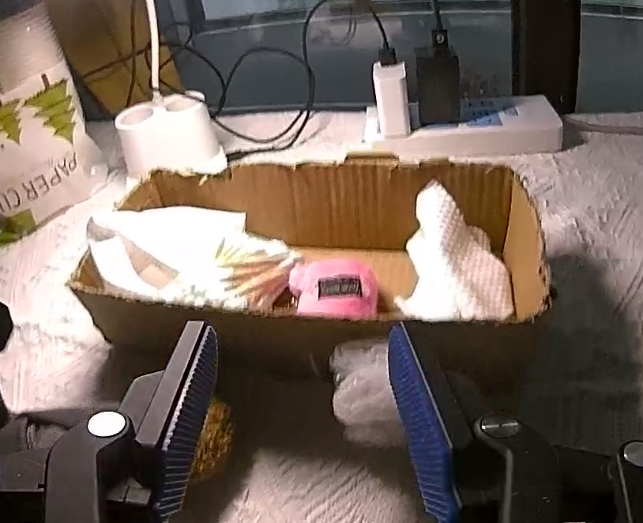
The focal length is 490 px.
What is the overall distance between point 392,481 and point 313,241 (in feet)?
0.605

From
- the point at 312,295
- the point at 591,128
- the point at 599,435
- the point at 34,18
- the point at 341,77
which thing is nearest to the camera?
the point at 599,435

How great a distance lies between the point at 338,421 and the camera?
0.250 metres

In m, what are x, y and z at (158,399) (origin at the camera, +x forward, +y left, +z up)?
(0.090, 0.032, -0.028)

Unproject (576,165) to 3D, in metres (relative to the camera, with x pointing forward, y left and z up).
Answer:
(0.388, -0.229, 0.080)

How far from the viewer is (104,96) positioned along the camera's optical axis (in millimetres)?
537

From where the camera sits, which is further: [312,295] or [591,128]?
[591,128]

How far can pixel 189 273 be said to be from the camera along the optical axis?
29.0cm

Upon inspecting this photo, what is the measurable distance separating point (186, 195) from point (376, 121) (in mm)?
203

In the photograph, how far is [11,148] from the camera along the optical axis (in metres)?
0.372

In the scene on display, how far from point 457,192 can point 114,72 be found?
1.439 ft

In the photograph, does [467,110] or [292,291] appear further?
[467,110]

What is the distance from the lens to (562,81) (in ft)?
1.568

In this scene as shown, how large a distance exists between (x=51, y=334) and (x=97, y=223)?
11.8 centimetres

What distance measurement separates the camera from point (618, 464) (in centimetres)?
6.9

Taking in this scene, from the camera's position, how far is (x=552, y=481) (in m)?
0.066

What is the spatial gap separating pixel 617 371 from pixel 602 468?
0.664ft

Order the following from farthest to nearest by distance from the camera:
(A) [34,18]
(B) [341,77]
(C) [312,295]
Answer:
(B) [341,77]
(A) [34,18]
(C) [312,295]

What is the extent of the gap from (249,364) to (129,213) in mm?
124

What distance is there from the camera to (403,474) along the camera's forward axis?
22.1cm

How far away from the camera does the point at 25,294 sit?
356mm

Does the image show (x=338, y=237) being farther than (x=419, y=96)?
No

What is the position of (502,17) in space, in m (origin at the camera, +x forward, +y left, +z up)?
(0.498, -0.220, 0.283)
